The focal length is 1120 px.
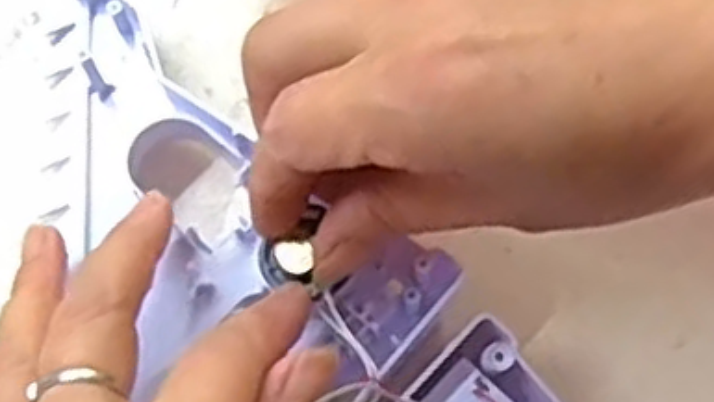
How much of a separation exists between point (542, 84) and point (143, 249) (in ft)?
0.36

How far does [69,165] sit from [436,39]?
13.9 centimetres

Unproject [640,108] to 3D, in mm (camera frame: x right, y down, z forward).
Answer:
(56, -19, 225)

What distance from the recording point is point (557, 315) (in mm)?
321

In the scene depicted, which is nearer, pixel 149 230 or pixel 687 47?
pixel 687 47

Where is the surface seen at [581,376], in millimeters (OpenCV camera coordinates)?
(63, 49, 318)

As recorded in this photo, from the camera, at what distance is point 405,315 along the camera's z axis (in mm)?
313

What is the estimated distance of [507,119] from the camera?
225 millimetres

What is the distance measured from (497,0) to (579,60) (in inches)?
0.85

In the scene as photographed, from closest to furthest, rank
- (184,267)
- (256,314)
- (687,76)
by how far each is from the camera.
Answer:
(687,76), (256,314), (184,267)

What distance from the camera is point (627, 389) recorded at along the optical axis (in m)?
0.32

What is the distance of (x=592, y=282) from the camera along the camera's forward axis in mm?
322

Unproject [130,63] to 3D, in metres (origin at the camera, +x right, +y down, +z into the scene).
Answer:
(-0.069, -0.042, 0.334)

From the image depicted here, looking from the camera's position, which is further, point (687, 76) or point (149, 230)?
point (149, 230)

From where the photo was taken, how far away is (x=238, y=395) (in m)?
0.24

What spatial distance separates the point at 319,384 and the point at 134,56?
0.13 meters

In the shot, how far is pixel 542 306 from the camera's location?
321mm

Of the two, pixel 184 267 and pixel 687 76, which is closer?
pixel 687 76

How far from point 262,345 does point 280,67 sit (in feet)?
0.21

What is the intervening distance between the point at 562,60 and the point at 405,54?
1.24 inches

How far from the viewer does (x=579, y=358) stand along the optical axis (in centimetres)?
31.9

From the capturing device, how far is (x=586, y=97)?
22.5cm

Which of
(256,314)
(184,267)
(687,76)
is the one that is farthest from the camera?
(184,267)
